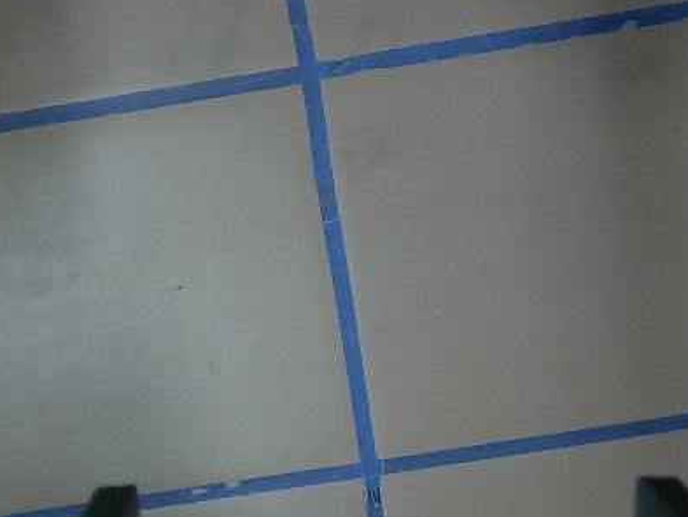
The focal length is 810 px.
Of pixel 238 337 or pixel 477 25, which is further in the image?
pixel 238 337

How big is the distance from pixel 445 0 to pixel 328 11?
63mm

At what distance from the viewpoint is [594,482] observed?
506 millimetres

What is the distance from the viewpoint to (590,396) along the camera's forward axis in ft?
1.614

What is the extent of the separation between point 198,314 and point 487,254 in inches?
6.68

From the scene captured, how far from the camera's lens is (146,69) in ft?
1.432

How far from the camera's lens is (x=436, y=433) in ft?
1.625

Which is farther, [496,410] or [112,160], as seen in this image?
[496,410]

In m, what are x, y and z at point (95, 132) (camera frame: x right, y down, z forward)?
(-0.138, -0.070, 0.445)

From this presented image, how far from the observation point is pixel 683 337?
0.484 meters

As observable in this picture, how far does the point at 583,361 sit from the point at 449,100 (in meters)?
0.173

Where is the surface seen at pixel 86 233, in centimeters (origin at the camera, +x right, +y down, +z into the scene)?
(-14.6, -1.4, 45.9)

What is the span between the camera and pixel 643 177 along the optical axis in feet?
1.506

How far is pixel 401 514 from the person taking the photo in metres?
0.508

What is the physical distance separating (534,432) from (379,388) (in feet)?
0.319

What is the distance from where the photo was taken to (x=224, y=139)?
0.447 metres

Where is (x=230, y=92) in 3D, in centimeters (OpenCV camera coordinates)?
(-6.2, -9.1, 44.1)

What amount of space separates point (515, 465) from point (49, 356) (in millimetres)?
284

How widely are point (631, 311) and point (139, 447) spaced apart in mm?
301

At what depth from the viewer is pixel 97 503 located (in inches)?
5.57
